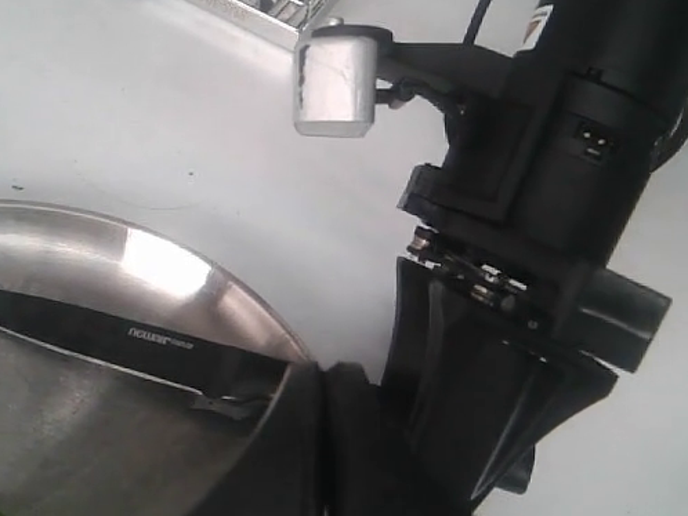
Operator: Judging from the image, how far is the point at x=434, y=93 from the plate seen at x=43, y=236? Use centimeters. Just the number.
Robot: 16.8
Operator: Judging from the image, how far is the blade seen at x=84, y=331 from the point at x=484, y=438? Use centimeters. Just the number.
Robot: 15.2
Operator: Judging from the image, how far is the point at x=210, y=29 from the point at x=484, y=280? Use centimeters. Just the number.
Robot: 27.8
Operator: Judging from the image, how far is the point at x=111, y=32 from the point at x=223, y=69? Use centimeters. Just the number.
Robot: 6.4
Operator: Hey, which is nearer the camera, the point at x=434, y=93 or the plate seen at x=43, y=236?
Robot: point at x=434, y=93
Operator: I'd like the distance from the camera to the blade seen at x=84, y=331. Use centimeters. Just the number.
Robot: 25.1
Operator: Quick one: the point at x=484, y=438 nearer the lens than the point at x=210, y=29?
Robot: yes
